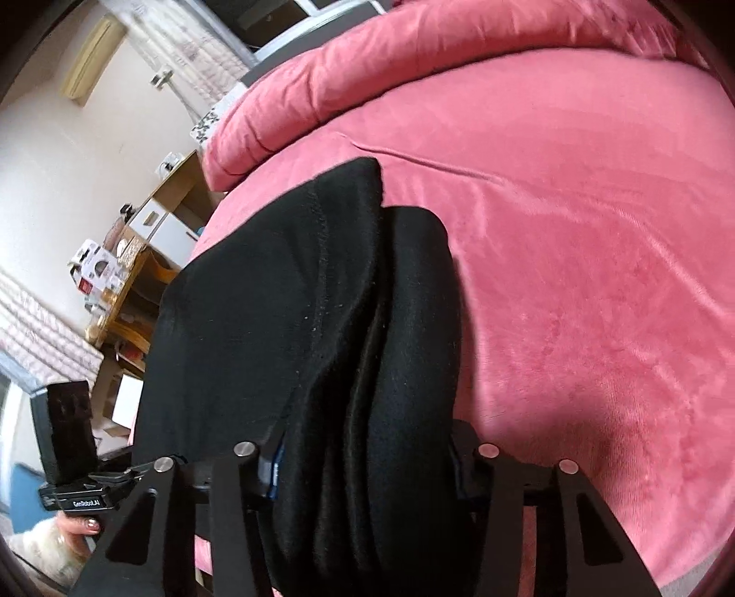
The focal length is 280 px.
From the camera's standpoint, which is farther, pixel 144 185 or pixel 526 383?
pixel 144 185

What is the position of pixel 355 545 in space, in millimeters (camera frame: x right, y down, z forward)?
(-3, 70, 68)

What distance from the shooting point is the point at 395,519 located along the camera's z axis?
7.1cm

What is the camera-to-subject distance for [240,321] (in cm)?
19.7

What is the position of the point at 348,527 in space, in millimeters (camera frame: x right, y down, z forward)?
(-5, 67, 73)

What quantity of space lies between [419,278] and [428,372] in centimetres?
4.4

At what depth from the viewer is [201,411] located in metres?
0.179

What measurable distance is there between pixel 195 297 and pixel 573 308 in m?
0.291

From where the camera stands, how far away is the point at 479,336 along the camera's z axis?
139 millimetres

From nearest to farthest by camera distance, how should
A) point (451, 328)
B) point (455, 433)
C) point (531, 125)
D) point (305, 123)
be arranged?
point (455, 433), point (451, 328), point (531, 125), point (305, 123)

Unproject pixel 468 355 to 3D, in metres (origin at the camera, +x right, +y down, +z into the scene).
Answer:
(0.053, 0.018, 0.138)

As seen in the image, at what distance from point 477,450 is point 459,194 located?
0.587 ft

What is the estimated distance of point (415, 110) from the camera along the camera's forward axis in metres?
0.319

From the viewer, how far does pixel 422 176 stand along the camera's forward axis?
0.222m

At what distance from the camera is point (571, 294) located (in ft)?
0.388

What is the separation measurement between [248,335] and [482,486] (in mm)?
173

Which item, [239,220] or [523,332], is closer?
[523,332]

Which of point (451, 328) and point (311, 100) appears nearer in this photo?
point (451, 328)

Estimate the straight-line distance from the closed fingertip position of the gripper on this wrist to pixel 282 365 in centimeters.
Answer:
6.4

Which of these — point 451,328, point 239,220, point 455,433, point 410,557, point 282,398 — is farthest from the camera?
point 239,220

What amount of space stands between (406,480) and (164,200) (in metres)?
2.087

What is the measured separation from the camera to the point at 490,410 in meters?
0.118

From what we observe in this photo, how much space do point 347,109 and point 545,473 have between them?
0.699m

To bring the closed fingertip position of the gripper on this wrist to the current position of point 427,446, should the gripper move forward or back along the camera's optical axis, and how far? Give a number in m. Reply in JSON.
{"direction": "back", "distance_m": 0.045}

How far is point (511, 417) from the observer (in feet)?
0.365

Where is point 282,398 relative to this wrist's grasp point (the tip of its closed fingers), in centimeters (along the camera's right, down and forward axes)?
(-5.0, 0.9, 2.8)

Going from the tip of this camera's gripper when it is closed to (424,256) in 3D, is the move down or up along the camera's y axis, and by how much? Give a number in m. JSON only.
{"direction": "up", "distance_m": 0.067}
